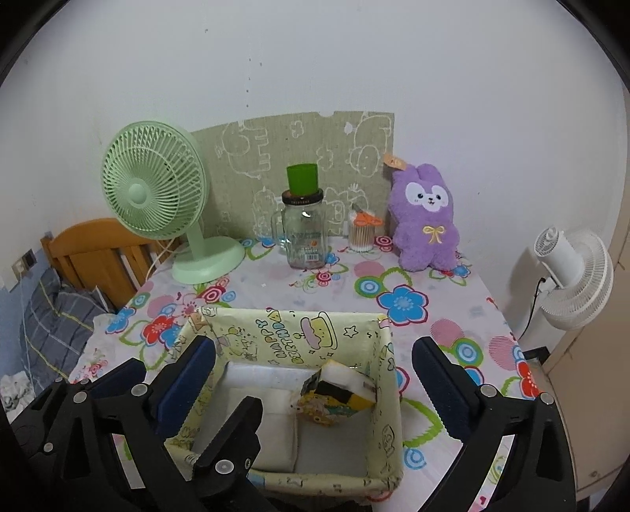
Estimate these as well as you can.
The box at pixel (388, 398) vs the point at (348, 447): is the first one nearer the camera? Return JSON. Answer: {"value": true}
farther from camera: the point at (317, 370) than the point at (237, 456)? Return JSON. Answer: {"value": true}
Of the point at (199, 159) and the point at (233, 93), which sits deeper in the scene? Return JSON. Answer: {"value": "point at (233, 93)"}
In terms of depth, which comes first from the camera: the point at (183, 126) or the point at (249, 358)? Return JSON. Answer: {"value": "point at (249, 358)"}
